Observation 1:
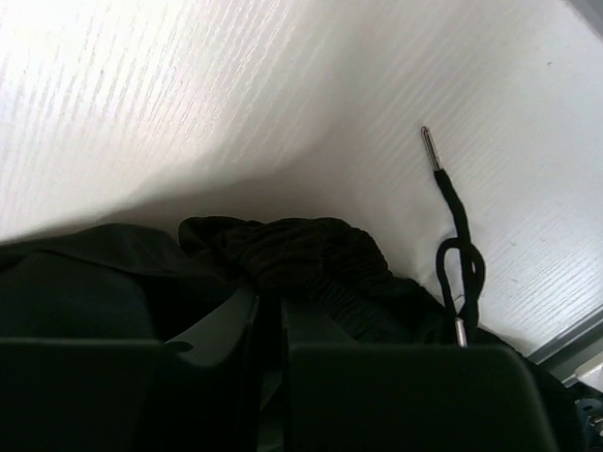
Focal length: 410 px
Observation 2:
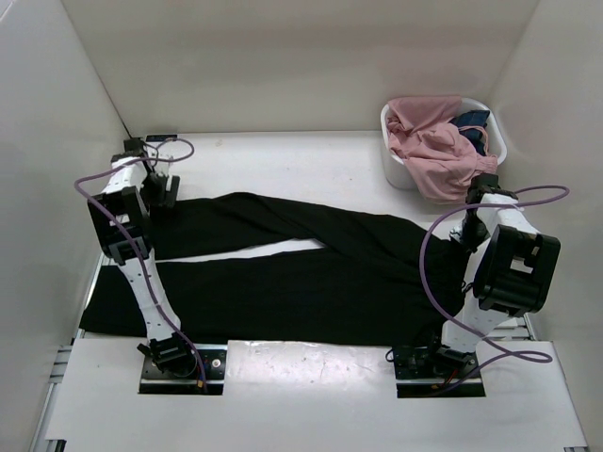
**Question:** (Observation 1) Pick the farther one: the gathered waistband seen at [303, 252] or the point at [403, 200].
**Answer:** the point at [403, 200]

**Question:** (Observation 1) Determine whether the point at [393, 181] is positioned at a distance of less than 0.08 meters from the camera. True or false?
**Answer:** false

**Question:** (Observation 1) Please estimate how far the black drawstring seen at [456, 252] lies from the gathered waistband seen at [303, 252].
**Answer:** 0.09 meters

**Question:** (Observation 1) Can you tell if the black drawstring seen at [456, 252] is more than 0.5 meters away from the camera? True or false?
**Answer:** false

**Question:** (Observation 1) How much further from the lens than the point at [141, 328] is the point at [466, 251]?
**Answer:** 0.03 meters

